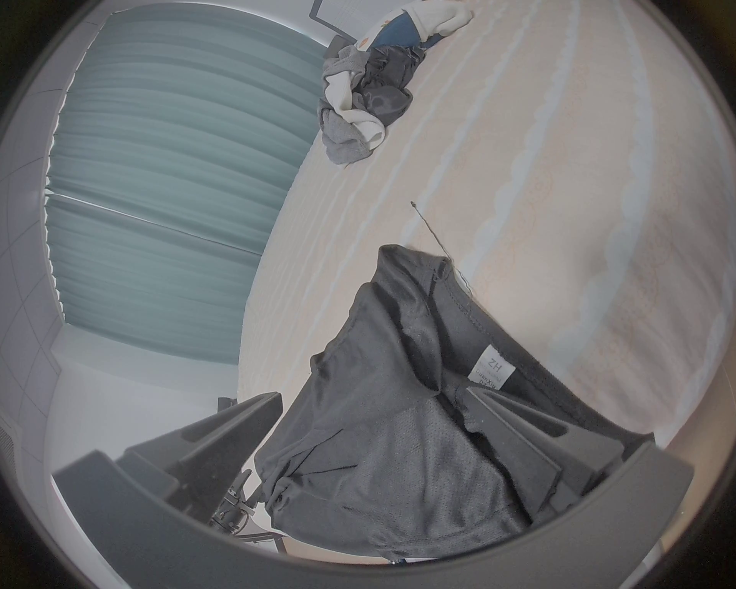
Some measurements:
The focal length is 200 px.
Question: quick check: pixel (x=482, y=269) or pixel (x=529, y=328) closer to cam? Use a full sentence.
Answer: Between pixel (x=482, y=269) and pixel (x=529, y=328), the one closer to the camera is pixel (x=529, y=328).

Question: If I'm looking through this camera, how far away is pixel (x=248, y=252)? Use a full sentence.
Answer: Relative to the camera, pixel (x=248, y=252) sits at a depth of 1539 millimetres.

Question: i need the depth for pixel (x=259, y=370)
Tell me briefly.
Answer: The picture puts pixel (x=259, y=370) at a depth of 547 millimetres.

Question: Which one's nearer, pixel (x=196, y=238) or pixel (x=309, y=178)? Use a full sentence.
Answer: In this photo, of pixel (x=196, y=238) and pixel (x=309, y=178), the one closer to the camera is pixel (x=309, y=178).

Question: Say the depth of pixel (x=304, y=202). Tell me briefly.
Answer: The z-distance from the camera to pixel (x=304, y=202) is 571 millimetres.

